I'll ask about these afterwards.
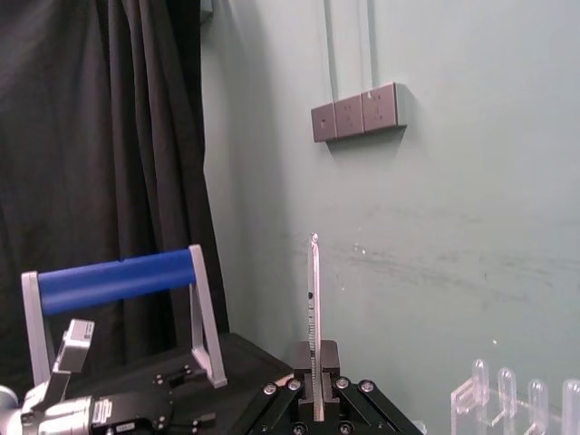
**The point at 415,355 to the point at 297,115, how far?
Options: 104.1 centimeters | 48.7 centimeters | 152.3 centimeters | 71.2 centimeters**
71.2 centimeters

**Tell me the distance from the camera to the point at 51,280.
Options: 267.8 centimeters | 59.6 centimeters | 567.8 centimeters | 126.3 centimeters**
59.6 centimeters

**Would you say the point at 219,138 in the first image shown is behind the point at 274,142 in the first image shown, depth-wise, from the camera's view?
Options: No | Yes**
Yes

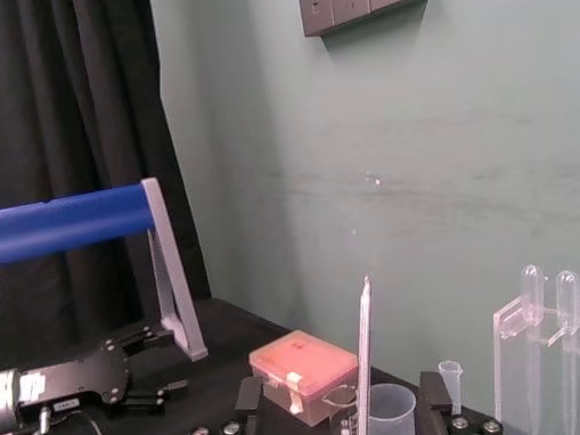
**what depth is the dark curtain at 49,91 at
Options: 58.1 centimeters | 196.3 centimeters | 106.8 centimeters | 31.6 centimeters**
106.8 centimeters

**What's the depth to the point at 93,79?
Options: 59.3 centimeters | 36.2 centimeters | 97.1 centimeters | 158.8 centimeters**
97.1 centimeters

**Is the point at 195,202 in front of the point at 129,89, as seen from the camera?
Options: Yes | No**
No

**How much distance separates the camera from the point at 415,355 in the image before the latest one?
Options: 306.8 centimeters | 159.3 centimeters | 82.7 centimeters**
82.7 centimeters

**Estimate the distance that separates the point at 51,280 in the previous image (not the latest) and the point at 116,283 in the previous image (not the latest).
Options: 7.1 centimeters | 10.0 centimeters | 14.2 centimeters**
10.0 centimeters

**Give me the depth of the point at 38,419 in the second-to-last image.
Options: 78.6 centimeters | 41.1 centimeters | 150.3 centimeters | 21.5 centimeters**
41.1 centimeters

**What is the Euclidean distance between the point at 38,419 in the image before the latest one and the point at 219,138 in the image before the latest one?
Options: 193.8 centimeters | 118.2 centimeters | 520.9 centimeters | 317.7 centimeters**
118.2 centimeters

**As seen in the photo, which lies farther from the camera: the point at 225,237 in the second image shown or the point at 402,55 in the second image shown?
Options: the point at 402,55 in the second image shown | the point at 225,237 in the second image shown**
the point at 225,237 in the second image shown

